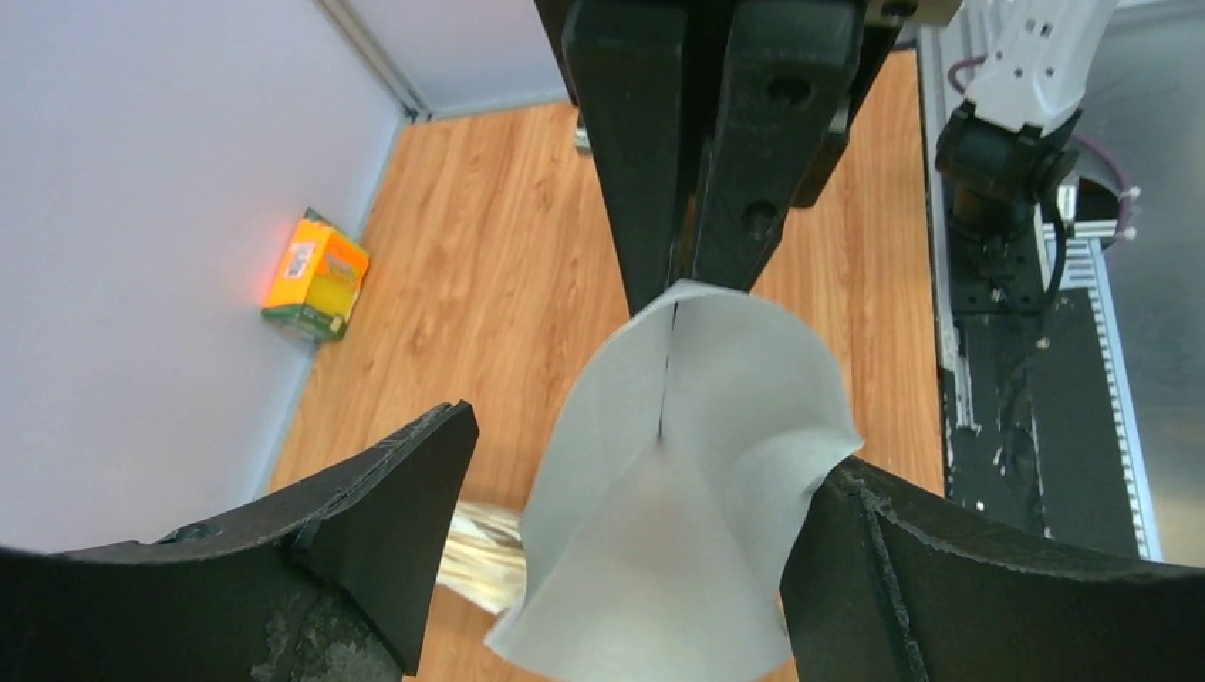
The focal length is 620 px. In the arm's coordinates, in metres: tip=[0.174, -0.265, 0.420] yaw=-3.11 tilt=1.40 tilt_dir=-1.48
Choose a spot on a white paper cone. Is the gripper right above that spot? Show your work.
White paper cone: at (729, 398)
Where the gripper would land: (789, 600)
Error right in the image ≈ 0.035 m (measured parallel to the ground, though from here the point appears left of the landing spot)
Error up in the image ≈ -0.012 m (measured parallel to the ground, though from here the point appears above the landing spot)
Image right, in the arm's axes = (cos(yaw), sin(yaw)) = (cos(-3.11), sin(-3.11)) = (-1.000, -0.032)
Image up, in the arm's axes = (-sin(yaw), cos(yaw)) = (0.032, -1.000)
Move = error right × image right + error up × image up = 0.035 × (-1.000, -0.032) + (-0.012) × (0.032, -1.000) = (-0.035, 0.011) m
New position = tip + move = (0.174, -0.265) + (-0.035, 0.011) = (0.139, -0.254) m
Length of the move = √((-0.035)² + 0.011²) = 0.037 m
Lined up (within 0.02 m)? 0.037 ≥ 0.02, so no
